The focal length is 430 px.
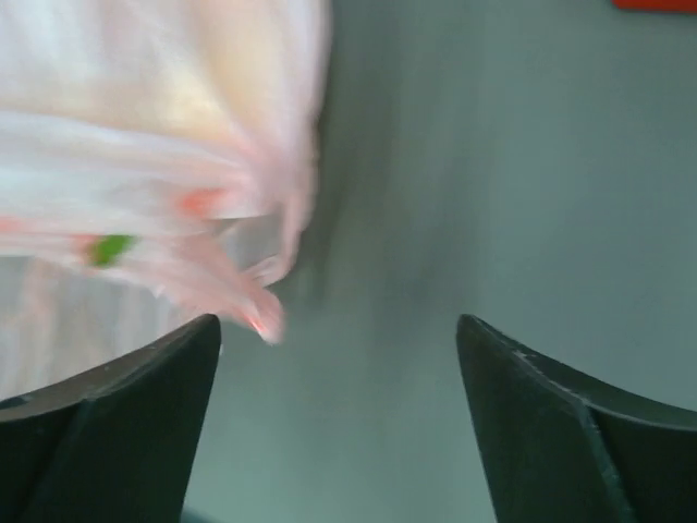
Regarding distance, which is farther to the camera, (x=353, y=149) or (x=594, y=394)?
(x=353, y=149)

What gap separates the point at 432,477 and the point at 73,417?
0.812 feet

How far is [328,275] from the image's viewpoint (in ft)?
0.955

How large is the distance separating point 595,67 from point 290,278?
231 mm

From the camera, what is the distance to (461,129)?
0.889ft

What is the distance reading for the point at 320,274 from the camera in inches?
11.52

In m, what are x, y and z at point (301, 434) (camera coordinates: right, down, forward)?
(-0.033, 0.116, 0.293)

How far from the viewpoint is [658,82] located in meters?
0.241

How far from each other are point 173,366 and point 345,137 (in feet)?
0.723

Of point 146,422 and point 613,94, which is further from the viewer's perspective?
point 613,94

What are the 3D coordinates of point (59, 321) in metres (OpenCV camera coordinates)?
(-0.241, 0.047, 0.352)

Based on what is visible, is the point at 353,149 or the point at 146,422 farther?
the point at 353,149

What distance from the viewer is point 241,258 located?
0.284 metres

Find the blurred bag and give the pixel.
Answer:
(153, 142)

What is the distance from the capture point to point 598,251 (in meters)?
0.246

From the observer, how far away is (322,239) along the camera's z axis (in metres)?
0.293

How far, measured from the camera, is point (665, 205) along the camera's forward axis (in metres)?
0.237

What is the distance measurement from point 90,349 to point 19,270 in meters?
0.100
